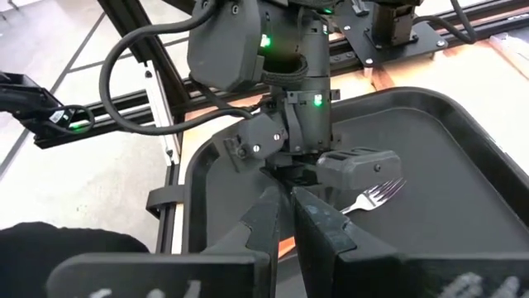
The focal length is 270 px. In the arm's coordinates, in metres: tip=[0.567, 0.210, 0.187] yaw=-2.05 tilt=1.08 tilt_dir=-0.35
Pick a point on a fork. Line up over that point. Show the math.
Fork: pixel (375, 195)
Spot straight below the gripper: (321, 297)
Gap right in the image ≈ 0.074 m
Gap up in the image ≈ 0.100 m
Image right, in the arm's axes = (cos(yaw), sin(yaw)) = (cos(-2.05), sin(-2.05)) = (-0.461, -0.887)
Image up, in the arm's axes = (-sin(yaw), cos(yaw)) = (0.887, -0.461)
Move = gap right * image right + gap up * image up = 0.074 * (-0.461, -0.887) + 0.100 * (0.887, -0.461) = (0.055, -0.112) m
Goal = tip + move = (0.567, 0.210) + (0.055, -0.112) = (0.622, 0.098) m
Length of the move = sqrt(0.055^2 + (-0.112)^2) = 0.125 m
Lined up to begin with (within 0.02 m)? 0.125 >= 0.02, so no
